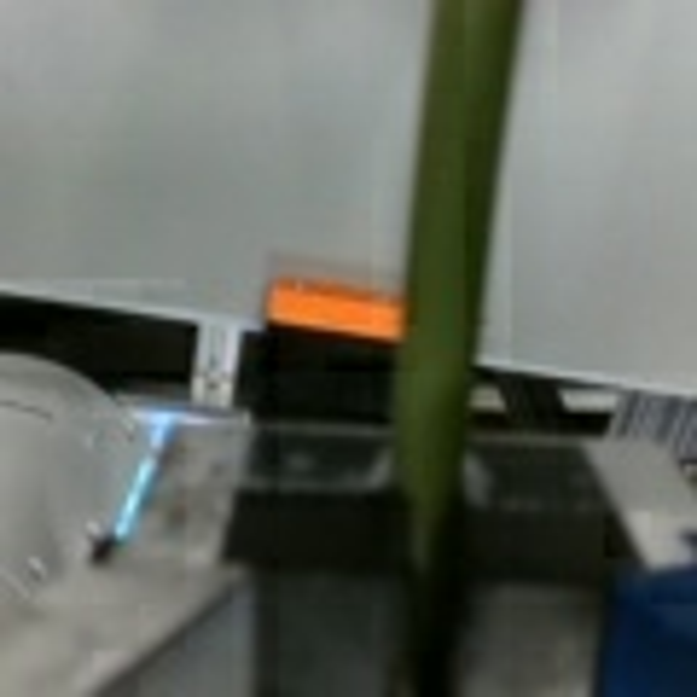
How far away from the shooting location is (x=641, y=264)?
1.185 feet

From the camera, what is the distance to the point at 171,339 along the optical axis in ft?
1.70

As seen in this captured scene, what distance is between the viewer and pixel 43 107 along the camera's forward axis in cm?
33.0

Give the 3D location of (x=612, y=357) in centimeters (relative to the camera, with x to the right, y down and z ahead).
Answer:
(10.1, -0.8, 37.9)

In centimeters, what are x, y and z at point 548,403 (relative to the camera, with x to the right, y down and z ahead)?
(18.1, 2.9, 92.7)

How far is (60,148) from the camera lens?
33.6cm

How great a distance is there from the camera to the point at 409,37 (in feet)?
1.05

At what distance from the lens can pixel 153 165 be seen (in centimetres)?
33.9

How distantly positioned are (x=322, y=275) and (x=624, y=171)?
126mm

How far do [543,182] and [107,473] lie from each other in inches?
10.77

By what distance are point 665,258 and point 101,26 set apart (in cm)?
23.2

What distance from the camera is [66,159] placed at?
0.34 m

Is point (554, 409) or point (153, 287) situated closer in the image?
point (153, 287)

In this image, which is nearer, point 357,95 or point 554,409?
point 357,95

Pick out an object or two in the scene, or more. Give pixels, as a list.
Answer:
- green stem [444, 333]

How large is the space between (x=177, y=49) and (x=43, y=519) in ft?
0.75

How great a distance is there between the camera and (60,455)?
0.45m
